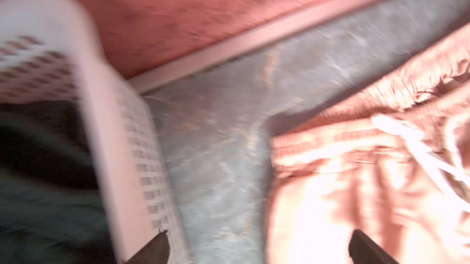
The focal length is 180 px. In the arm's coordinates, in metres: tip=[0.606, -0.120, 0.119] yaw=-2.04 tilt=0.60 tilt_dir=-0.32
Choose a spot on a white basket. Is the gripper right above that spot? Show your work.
White basket: pixel (55, 66)
Going straight down, the gripper lands at: (268, 201)
Gap right in the image: about -0.161 m
Gap up in the image: about 0.110 m
Image right, in the arm's axes = (cos(yaw), sin(yaw)) = (cos(-2.04), sin(-2.04)) = (-0.452, -0.892)
Image up, in the arm's axes = (-sin(yaw), cos(yaw)) = (0.892, -0.452)
Move = gap right * image right + gap up * image up = -0.161 * (-0.452, -0.892) + 0.110 * (0.892, -0.452) = (0.171, 0.094) m
Goal = tip + move = (0.606, -0.120) + (0.171, 0.094) = (0.777, -0.026) m
Length of the move = sqrt(0.171^2 + 0.094^2) = 0.195 m
Lined up (within 0.02 m)? 0.195 >= 0.02, so no
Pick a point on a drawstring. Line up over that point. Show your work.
Drawstring: pixel (391, 126)
Going straight down, the gripper lands at: (268, 201)
Gap right in the image: about 0.111 m
Gap up in the image: about 0.066 m
Image right, in the arm's axes = (cos(yaw), sin(yaw)) = (cos(-2.04), sin(-2.04)) = (-0.452, -0.892)
Image up, in the arm's axes = (-sin(yaw), cos(yaw)) = (0.892, -0.452)
Move = gap right * image right + gap up * image up = 0.111 * (-0.452, -0.892) + 0.066 * (0.892, -0.452) = (0.009, -0.129) m
Goal = tip + move = (0.606, -0.120) + (0.009, -0.129) = (0.615, -0.249) m
Length of the move = sqrt(0.009^2 + (-0.129)^2) = 0.129 m
Lined up already (within 0.02 m)? 0.129 >= 0.02, so no
